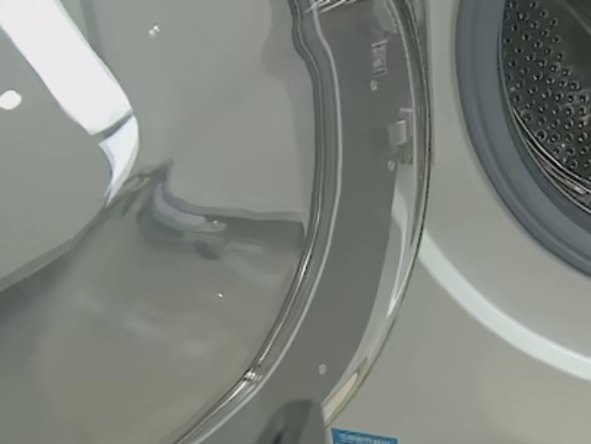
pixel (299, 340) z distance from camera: 37.4 centimeters
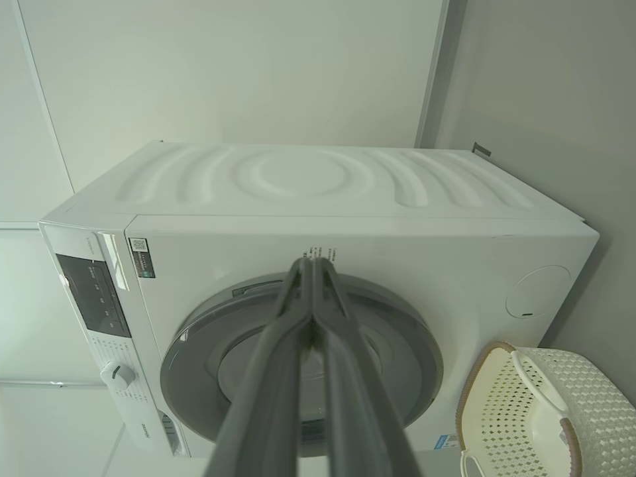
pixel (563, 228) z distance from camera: 45.2 centimeters
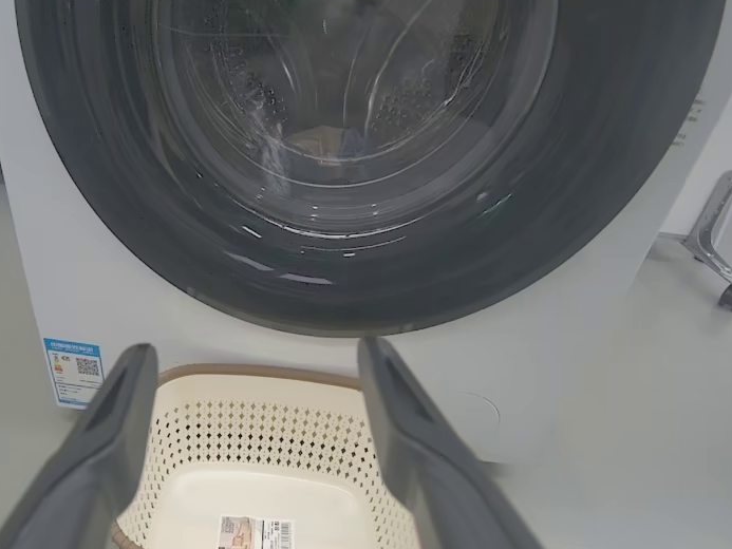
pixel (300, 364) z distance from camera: 54.3 centimeters
